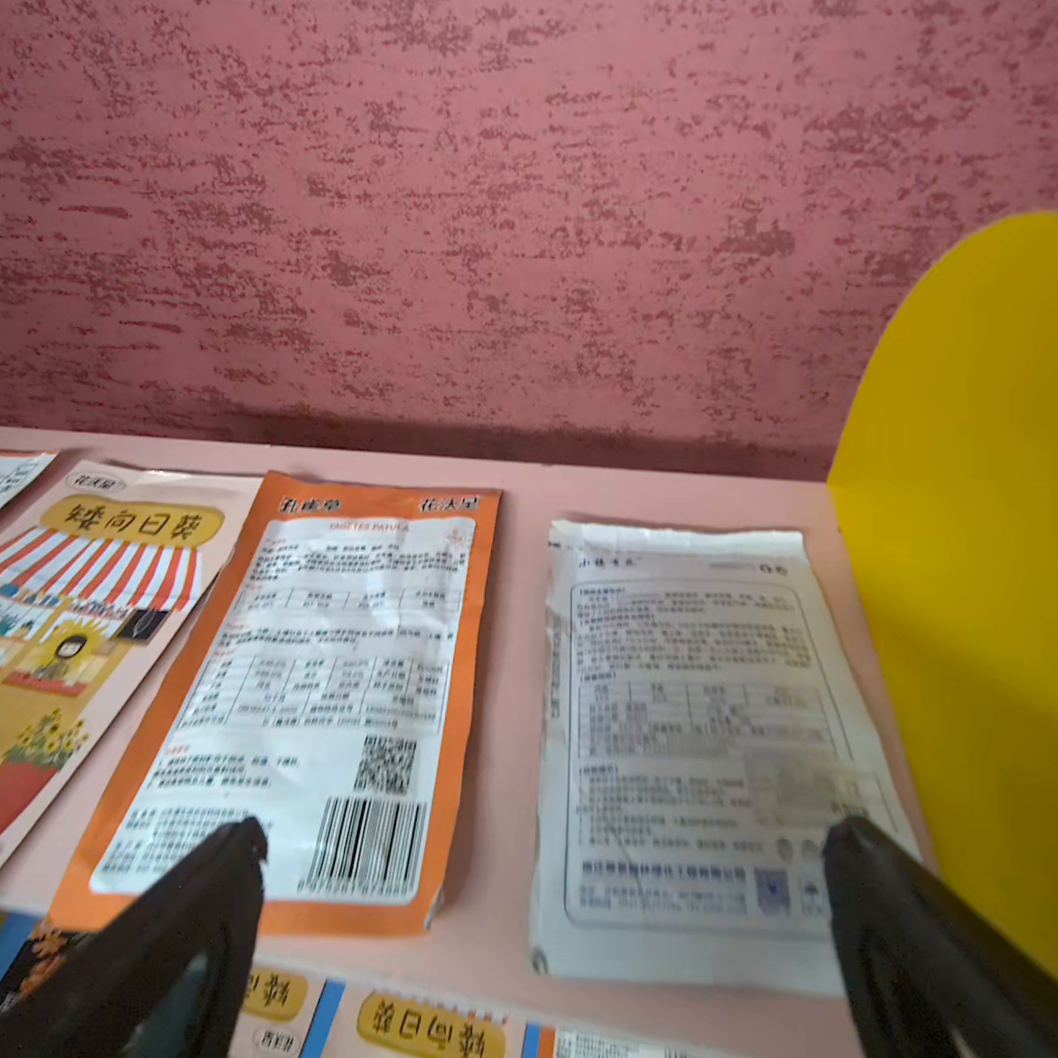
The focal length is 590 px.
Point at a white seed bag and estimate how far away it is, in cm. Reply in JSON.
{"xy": [696, 732], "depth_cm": 18.8}
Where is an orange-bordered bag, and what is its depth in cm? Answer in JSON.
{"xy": [329, 697], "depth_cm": 19.9}
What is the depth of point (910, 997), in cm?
7.5
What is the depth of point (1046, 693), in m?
0.124
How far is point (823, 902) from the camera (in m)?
0.154
